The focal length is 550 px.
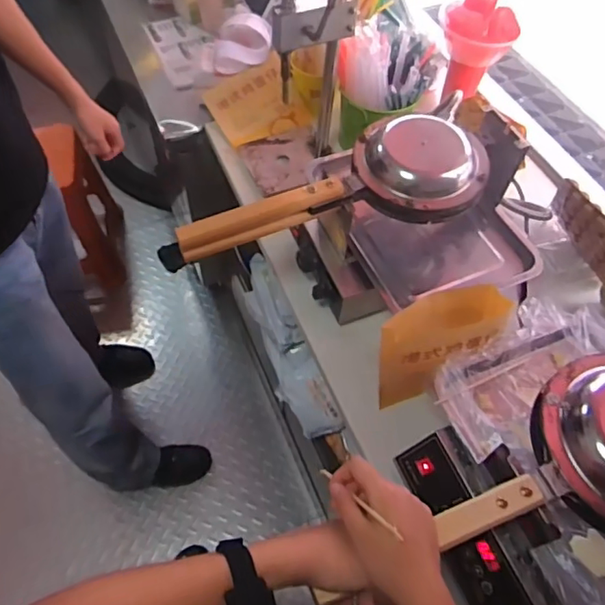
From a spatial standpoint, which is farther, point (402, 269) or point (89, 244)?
point (89, 244)

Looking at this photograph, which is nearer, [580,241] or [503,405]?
[503,405]

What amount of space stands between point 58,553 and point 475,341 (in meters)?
1.293

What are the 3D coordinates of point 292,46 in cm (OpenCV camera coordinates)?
(-1.6, -40.7, 84.8)

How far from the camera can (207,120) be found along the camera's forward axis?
1185mm

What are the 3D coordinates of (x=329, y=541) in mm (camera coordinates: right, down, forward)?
(23, 212, 505)

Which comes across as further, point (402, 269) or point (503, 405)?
point (402, 269)

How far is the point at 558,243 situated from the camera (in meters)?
0.989

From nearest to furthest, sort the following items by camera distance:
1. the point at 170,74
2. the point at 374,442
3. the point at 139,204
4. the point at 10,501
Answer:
the point at 374,442 < the point at 170,74 < the point at 10,501 < the point at 139,204

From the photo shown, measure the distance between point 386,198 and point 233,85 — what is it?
54.5 cm

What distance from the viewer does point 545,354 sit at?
79.6 centimetres

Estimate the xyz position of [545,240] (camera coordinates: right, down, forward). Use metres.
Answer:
(0.435, -0.114, 1.016)

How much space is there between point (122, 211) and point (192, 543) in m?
1.134

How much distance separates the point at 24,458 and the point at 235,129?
1.142 m

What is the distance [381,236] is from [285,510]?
90.7 centimetres

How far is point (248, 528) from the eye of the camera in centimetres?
146.5

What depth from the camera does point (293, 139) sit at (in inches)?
44.15

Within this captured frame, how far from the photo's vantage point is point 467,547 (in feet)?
2.286

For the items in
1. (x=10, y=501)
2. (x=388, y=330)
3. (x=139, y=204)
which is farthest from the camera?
(x=139, y=204)

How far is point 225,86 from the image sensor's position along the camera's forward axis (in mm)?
1124

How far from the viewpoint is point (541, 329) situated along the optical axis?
78.9 cm

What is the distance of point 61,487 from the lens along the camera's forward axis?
5.001 ft

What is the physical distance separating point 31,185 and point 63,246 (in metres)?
0.249
